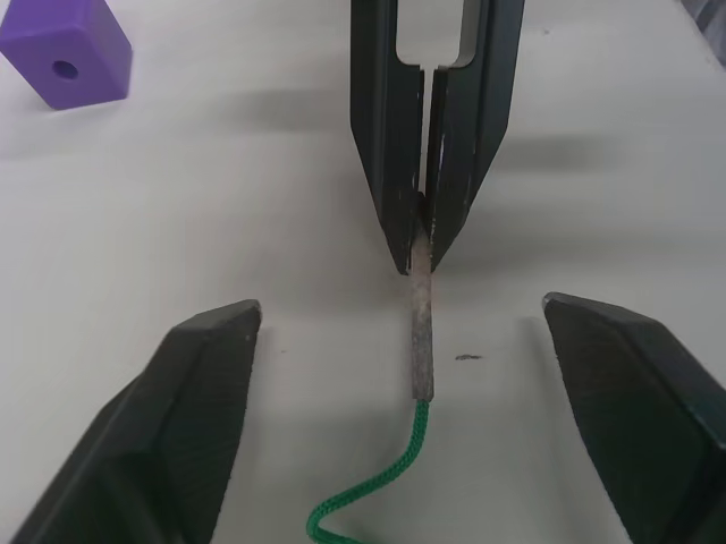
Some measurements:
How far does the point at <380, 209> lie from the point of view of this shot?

3.8 inches

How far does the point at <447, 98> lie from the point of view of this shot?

3.4 inches

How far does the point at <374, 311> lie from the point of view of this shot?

4.4 inches

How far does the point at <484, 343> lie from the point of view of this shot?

4.2 inches

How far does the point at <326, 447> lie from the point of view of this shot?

3.8 inches

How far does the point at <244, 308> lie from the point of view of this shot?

3.7 inches

